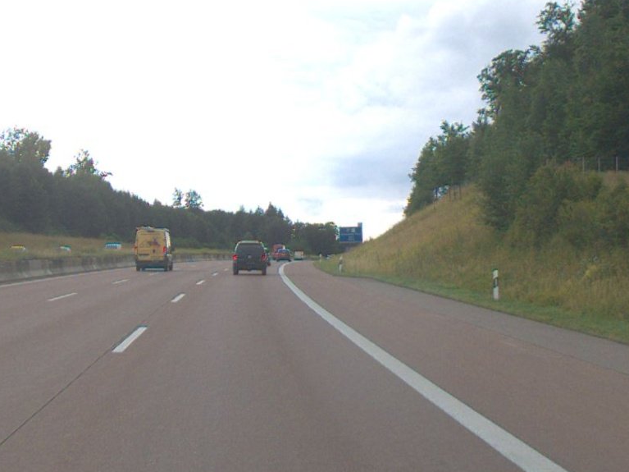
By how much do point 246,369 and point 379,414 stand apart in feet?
14.8

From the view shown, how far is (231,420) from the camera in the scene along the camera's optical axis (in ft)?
38.5

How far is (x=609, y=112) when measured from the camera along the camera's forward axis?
264 feet

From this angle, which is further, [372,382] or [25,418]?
[372,382]

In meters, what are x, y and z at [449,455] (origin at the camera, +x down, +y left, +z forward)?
(1.57, -1.01, 10.00)

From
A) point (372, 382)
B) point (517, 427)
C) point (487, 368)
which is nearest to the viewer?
point (517, 427)

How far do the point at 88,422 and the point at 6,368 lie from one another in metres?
5.24

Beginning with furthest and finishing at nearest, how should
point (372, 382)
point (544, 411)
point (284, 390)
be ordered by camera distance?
1. point (372, 382)
2. point (284, 390)
3. point (544, 411)

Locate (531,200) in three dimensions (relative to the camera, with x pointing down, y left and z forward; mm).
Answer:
(-1322, -8561, 52915)

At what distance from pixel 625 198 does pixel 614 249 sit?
7.09 ft

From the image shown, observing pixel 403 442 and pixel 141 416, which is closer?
pixel 403 442

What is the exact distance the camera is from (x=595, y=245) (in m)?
44.5

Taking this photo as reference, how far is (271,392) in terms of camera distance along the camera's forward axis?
45.9ft

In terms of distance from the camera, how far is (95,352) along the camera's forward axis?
1872 centimetres

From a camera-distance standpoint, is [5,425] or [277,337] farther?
[277,337]

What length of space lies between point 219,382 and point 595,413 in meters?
4.40

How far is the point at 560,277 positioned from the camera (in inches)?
1564

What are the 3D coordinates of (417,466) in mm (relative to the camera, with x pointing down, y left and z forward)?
(1552, -729, 9413)

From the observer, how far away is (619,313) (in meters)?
29.6

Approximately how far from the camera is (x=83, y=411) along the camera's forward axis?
12.3 meters

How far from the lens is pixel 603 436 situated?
36.3ft

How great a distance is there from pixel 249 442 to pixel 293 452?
545 mm

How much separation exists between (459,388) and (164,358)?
200 inches
